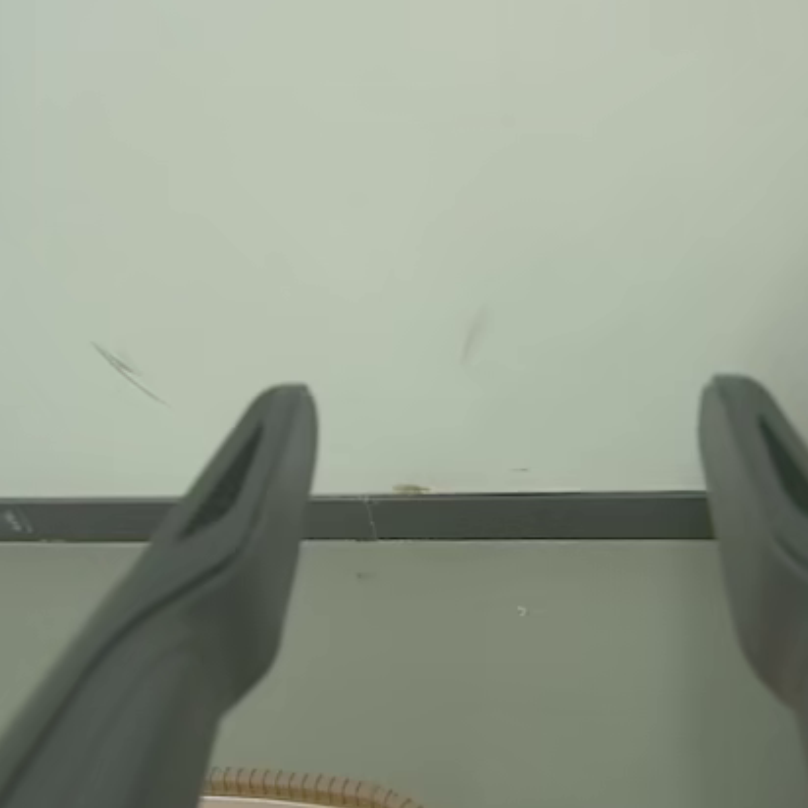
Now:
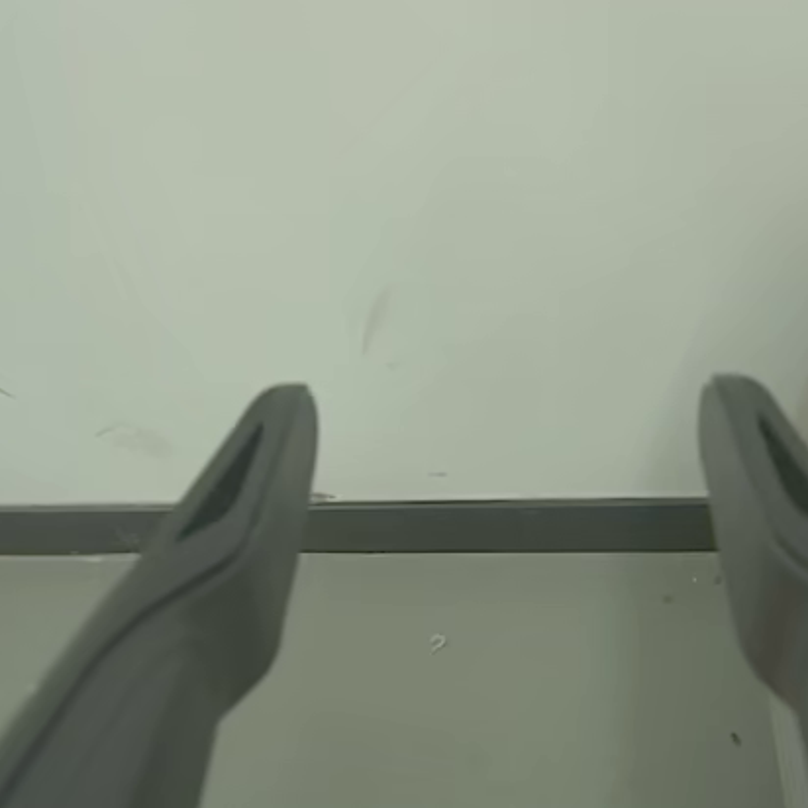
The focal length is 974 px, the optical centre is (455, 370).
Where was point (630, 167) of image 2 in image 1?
[693, 206]
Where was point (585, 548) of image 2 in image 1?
[648, 535]
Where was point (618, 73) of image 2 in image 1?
[685, 131]
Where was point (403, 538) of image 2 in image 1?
[488, 526]
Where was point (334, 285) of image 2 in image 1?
[442, 304]
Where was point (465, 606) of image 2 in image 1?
[545, 584]
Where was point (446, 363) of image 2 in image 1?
[533, 371]
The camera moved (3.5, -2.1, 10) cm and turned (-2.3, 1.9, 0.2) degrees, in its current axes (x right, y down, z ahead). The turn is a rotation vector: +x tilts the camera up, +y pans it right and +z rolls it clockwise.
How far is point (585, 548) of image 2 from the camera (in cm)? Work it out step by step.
In image 1: (648, 535)
Lens distortion: small
Corrected for the turn = (648, 535) rotated by (2.3, -1.9, -0.2) degrees = (614, 494)
Shift in y = 494 - 548 = -54 px
Pixels from centre = 494 - 370 = 124 px
Depth = (focal length · move down - pixels from centre · move ahead) / shift = (974 · (-2.1) - 124 · 10) / (-54) = (-2045.4 - 1240) / (-54) = -3285.4 / (-54) = 60.8 cm
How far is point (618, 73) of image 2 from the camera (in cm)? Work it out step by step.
In image 1: (685, 131)
Lens distortion: small
Corrected for the turn = (685, 131) rotated by (2.3, -1.9, -0.2) degrees = (653, 90)
Shift in x = 653 - 618 = 35 px
Pixels from centre = 653 - 455 = 198 px
Depth = (focal length · move right - pixels from centre · move ahead) / shift = (974 · 3.5 - 198 · 10) / 35 = (3409 - 1980) / 35 = 1429 / 35 = 40.8 cm
